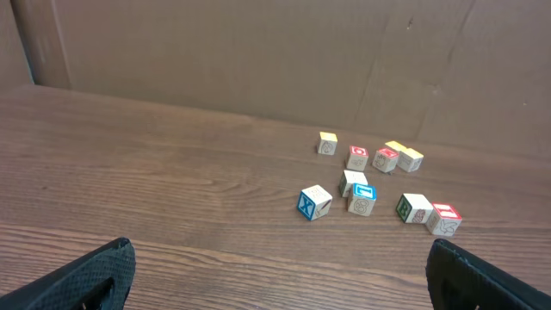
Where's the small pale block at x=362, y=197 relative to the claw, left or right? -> right
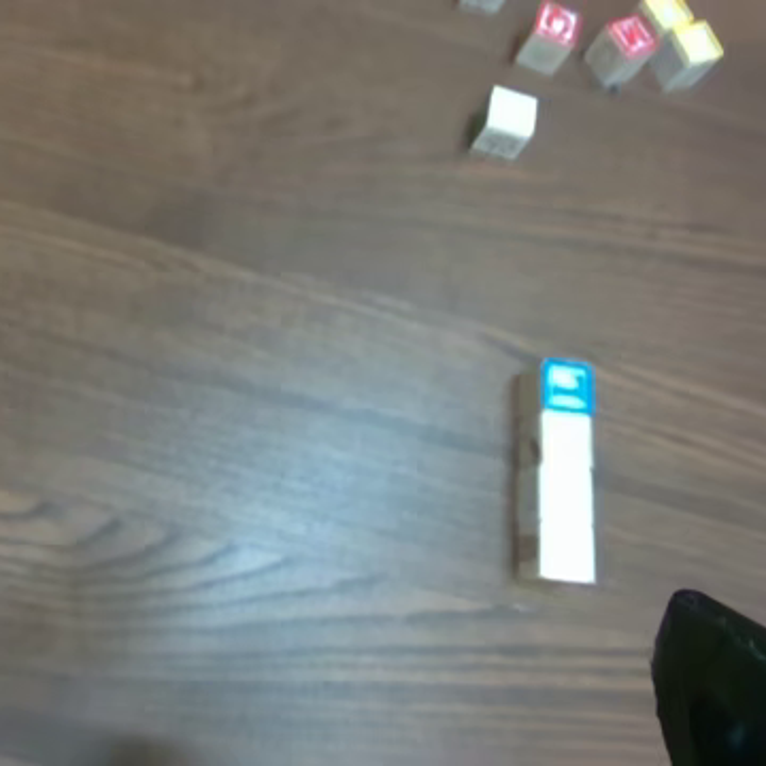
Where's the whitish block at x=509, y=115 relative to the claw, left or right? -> right
